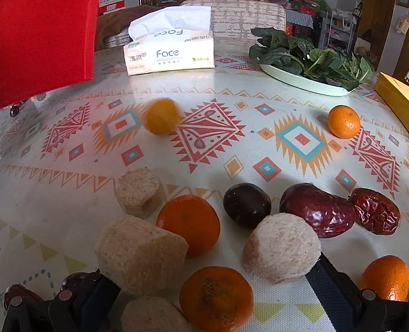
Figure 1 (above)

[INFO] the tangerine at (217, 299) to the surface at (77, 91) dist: 14.9 in.
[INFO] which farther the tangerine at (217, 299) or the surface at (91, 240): The surface at (91, 240).
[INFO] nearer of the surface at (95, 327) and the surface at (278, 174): The surface at (95, 327).
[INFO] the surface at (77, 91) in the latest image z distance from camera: 11.8 in.
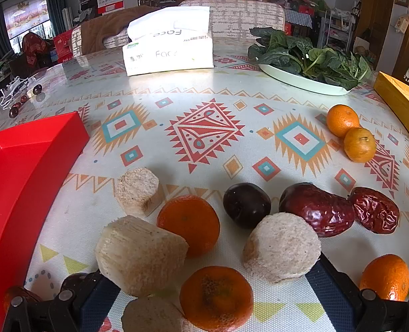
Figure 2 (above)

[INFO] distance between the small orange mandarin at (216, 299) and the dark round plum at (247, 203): 2.1 in.
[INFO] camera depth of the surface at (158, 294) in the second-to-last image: 3.7 in.
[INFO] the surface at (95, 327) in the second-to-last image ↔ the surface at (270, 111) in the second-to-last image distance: 9.1 in.
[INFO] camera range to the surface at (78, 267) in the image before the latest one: 4.1 in.
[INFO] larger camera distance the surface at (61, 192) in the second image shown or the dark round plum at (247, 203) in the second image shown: The surface at (61, 192) in the second image shown.
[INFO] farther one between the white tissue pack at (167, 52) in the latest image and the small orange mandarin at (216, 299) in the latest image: The white tissue pack.
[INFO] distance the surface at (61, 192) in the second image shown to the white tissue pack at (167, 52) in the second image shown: 9.4 in.
